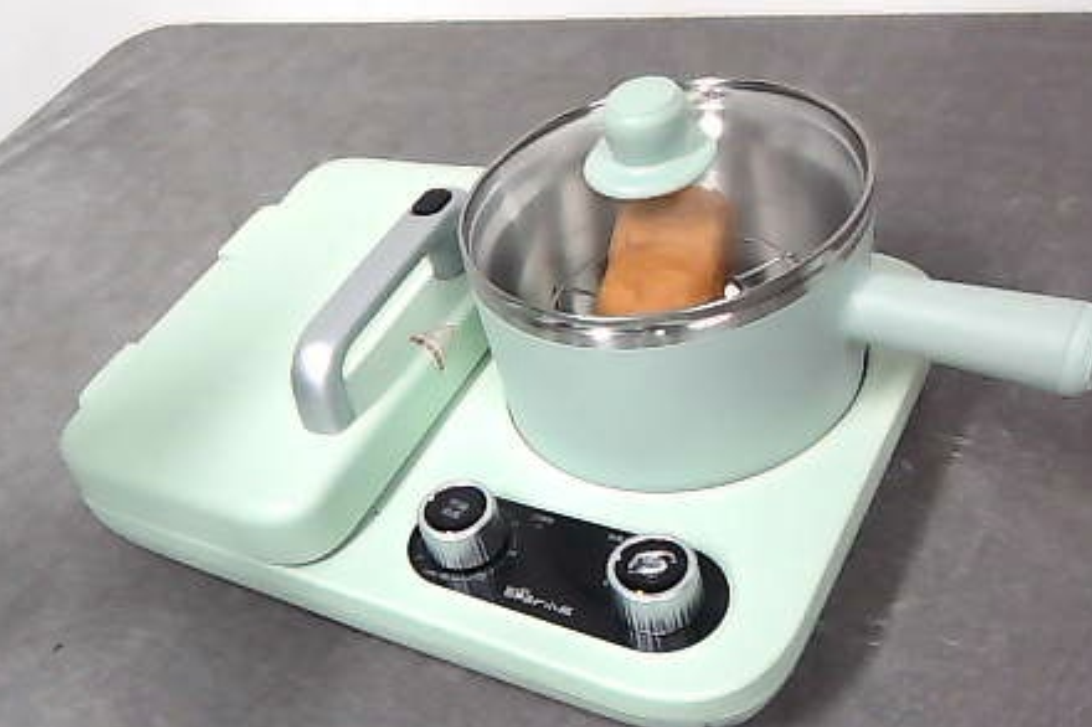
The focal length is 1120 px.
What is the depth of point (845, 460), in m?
0.438
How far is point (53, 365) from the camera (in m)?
0.744
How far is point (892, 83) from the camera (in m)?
0.687
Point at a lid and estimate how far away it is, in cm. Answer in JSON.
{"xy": [790, 160], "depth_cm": 44.1}
